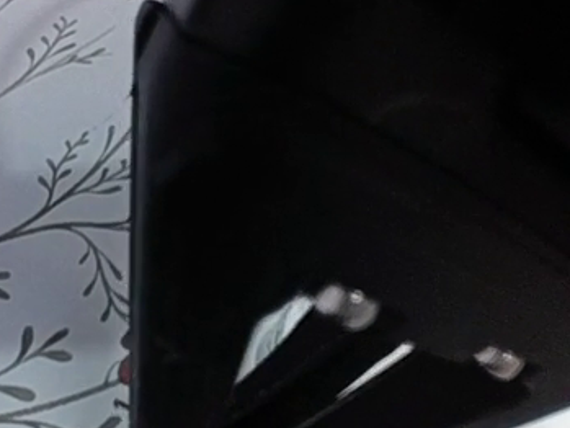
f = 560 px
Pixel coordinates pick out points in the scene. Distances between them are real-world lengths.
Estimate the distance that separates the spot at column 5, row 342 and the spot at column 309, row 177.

103 millimetres

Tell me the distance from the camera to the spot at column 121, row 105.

Depth: 151 millimetres.

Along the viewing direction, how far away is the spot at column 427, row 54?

Roughly 33 millimetres from the viewpoint.

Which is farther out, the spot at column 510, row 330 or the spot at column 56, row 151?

The farther one is the spot at column 56, row 151.

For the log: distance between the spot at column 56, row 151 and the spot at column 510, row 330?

Estimated: 123 millimetres.

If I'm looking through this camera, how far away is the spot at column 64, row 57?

Somewhere near 153 millimetres.

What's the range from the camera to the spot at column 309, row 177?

Approximately 36 millimetres.

